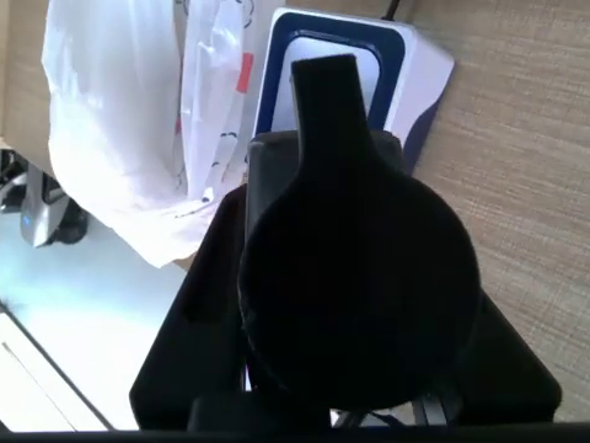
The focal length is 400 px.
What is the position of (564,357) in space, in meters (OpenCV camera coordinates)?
(0.146, 0.074, 0.223)

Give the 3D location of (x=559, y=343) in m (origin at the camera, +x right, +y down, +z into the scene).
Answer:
(0.144, 0.067, 0.224)

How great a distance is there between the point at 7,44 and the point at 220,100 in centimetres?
52.5

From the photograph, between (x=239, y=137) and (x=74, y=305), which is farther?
(x=74, y=305)

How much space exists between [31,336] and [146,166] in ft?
8.06

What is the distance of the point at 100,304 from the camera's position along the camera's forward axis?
71.22 inches

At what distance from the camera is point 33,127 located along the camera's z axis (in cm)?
55.5

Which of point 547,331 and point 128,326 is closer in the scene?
point 547,331

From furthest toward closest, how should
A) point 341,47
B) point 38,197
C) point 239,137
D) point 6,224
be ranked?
point 6,224
point 38,197
point 239,137
point 341,47

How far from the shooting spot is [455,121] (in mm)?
247

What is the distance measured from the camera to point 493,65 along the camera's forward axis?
234 millimetres

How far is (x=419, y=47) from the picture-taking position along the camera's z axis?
20.7 centimetres

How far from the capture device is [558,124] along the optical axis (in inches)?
8.60

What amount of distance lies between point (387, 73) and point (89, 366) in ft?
6.98

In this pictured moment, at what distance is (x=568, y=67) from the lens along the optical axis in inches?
8.45

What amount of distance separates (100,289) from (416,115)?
6.168ft

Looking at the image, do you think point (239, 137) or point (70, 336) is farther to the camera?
point (70, 336)

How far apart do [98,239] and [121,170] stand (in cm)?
161.2

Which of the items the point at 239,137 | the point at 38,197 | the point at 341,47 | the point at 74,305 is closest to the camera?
the point at 341,47

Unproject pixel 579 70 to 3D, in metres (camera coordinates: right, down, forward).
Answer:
(0.147, -0.078, 0.212)

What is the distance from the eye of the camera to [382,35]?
8.17 inches

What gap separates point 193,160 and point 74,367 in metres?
2.14

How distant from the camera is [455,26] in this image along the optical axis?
24.4 cm
